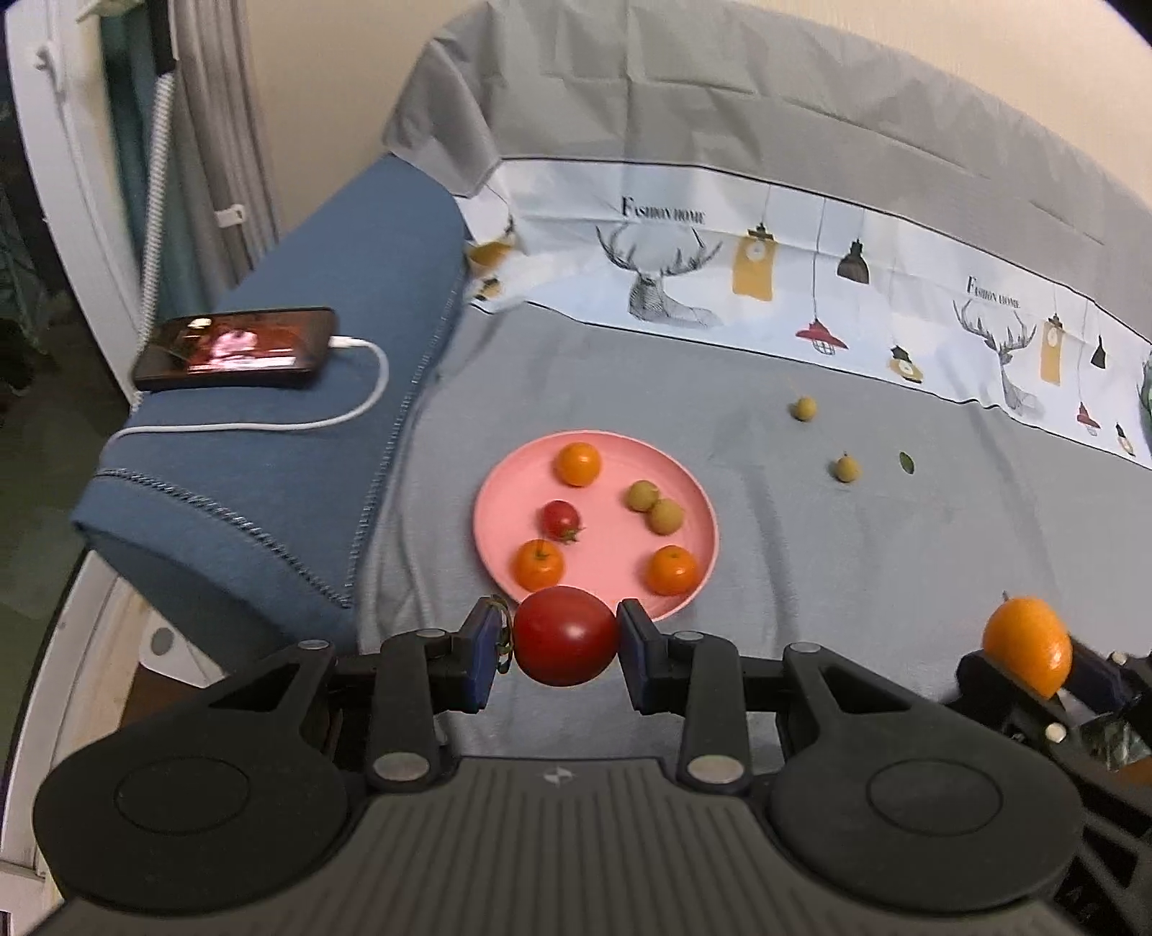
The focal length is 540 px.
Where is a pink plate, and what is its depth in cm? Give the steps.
Pixel: (605, 564)
Edges: (475, 505), (718, 538)
Size in the image = sqrt((718 - 475)**2 + (538 - 505)**2) = 245 px
Actual size ~ 20.4 cm
Distance from the camera = focal length * actual size / size in the image = 540 * 20.4 / 245 = 45.0 cm
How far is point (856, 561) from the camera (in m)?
0.445
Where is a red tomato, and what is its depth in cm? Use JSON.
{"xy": [558, 515], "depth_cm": 43.3}
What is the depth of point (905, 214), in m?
0.643
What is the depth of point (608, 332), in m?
0.649
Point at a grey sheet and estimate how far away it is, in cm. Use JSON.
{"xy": [890, 570], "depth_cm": 43.9}
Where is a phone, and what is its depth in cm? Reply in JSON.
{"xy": [261, 345], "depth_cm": 33.2}
